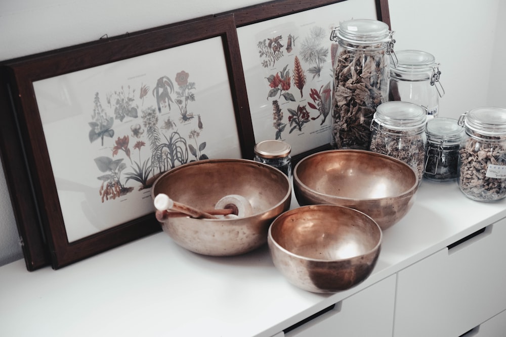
Next: overall length of the glass jar lid seen at [363, 31]. (in meters) Return JSON. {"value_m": 0.10}
Can u tell how long the large copper bowl seen at [216, 187] is
(in meters) Return JSON. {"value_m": 0.24}
how far is the large copper bowl seen at [216, 187] from the glass jar lid seen at [363, 31] in real life
(in meters) Return JSON. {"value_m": 0.39}
